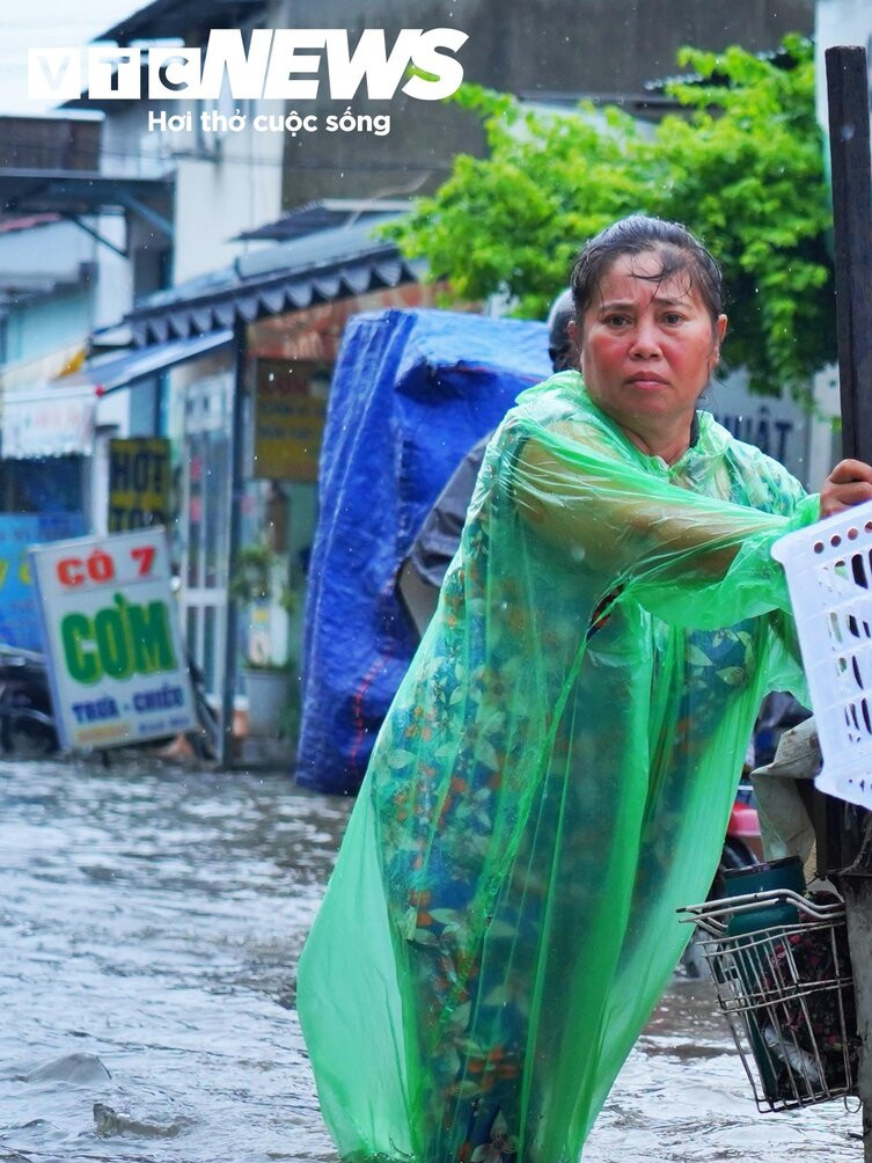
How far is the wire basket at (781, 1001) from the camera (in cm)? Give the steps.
Edge pixels: (758, 892), (806, 1105)
Actual size ≈ 36.5 cm
Apparent size = √((806 − 758)² + (1105 − 892)²) = 218 px
Focal length ≈ 5010 px
Distance = focal length × actual size ÷ apparent size = 5010 × 36.5 ÷ 218 = 838.8 cm
